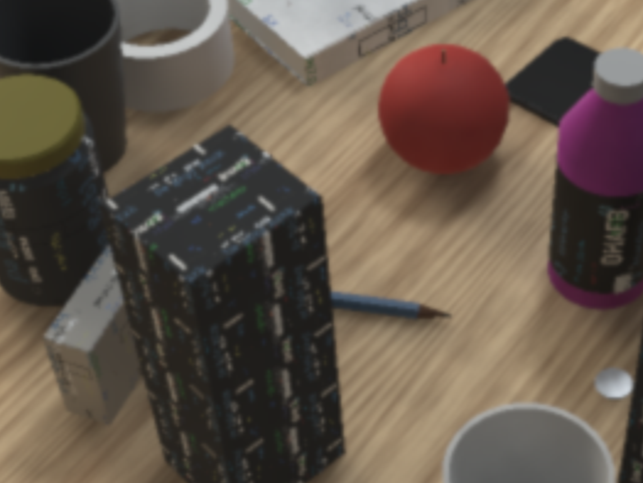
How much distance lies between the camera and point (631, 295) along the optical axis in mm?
881

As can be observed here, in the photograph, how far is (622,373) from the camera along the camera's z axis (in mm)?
849

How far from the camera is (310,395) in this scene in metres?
0.77

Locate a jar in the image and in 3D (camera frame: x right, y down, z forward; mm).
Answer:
[33, 185], at (-158, -31, 832)

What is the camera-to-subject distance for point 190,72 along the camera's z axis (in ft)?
3.30

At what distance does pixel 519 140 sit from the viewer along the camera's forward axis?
0.98m

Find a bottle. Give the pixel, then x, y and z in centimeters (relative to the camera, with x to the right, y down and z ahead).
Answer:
(609,187), at (15.7, -3.0, 80.7)

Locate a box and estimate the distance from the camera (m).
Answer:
(94,346), 0.804 m

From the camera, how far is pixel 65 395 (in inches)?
33.30

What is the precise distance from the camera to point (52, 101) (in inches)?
33.43

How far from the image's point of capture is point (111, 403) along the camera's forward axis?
0.84m
